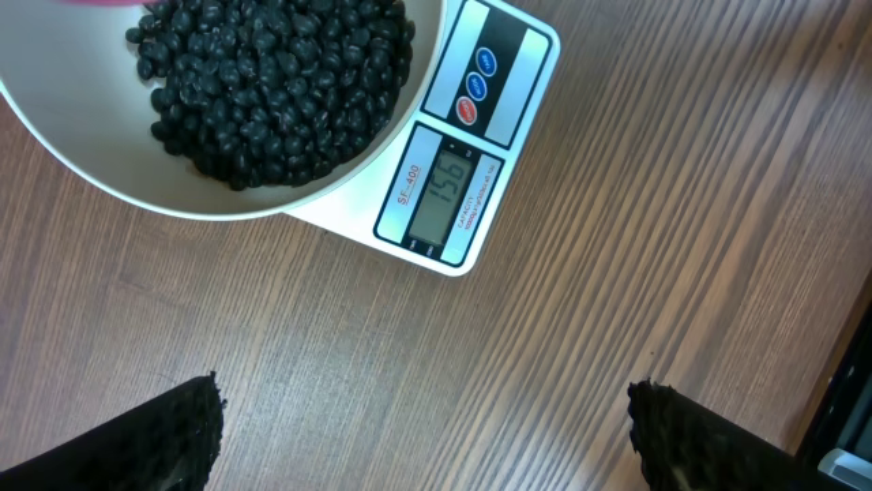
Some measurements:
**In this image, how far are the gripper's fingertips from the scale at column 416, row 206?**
16.6 centimeters away.

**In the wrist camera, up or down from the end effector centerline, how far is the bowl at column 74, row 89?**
Roughly 5.1 centimeters up.

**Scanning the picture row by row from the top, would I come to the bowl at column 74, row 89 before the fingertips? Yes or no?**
Yes.

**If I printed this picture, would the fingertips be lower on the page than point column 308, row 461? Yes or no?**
No.

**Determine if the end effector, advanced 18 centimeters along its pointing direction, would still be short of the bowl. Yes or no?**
No

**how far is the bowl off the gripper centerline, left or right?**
14.8 centimeters to the left to line up with the bowl.

